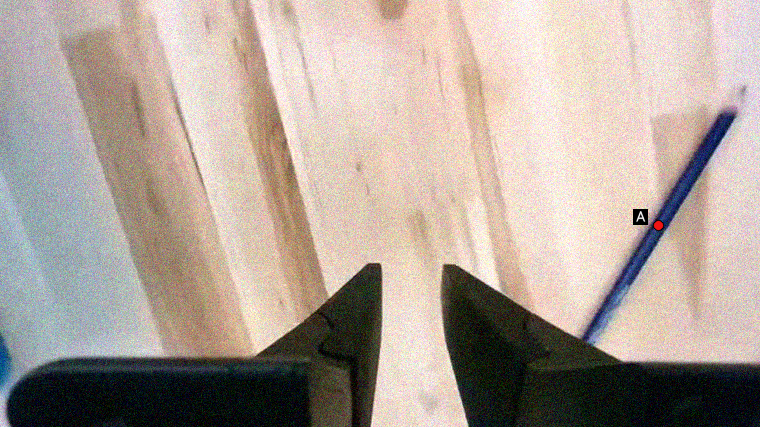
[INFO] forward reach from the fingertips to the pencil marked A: 92 millimetres
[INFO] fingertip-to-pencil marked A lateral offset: right by 136 millimetres
